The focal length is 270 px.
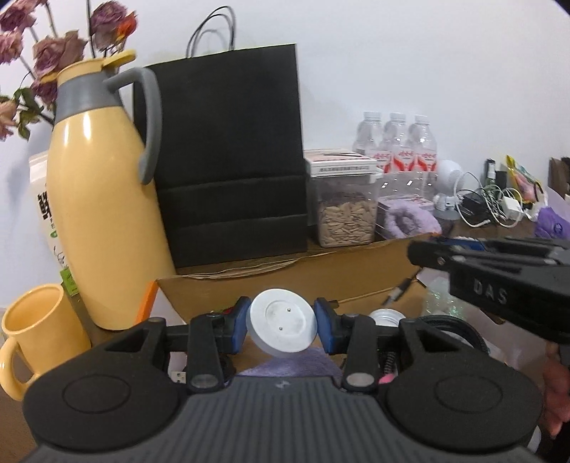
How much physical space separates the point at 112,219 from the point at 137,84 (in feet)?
0.773

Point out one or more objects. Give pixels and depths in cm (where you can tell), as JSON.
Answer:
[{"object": "USB plug", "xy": [395, 294], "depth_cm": 30.3}, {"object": "clear seed container", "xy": [346, 217]}, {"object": "open cardboard box", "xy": [285, 281], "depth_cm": 27.3}, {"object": "white round disc", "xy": [281, 321], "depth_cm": 13.4}, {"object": "yellow mug", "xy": [39, 331]}, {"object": "yellow jug", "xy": [103, 214], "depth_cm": 22.5}]

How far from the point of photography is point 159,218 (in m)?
0.300

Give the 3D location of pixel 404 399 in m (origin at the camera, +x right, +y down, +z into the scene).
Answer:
(0.028, 0.037, 0.049)

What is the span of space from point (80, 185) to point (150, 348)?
22.4 centimetres

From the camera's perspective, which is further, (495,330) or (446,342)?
(495,330)

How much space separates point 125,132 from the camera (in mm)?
233

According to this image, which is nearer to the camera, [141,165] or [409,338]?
[409,338]

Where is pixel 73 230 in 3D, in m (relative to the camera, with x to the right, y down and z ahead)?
(-0.223, -0.008, 0.216)

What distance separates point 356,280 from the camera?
294mm

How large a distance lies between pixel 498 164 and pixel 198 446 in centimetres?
89.1

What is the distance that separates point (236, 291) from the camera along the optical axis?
0.867 ft

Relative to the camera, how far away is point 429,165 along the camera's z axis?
1.608 ft

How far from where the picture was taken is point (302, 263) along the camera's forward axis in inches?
10.62

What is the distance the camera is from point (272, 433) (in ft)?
0.140

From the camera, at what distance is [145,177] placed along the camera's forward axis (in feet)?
0.803

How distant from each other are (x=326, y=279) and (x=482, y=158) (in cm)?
64.0

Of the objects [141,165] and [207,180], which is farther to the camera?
[207,180]
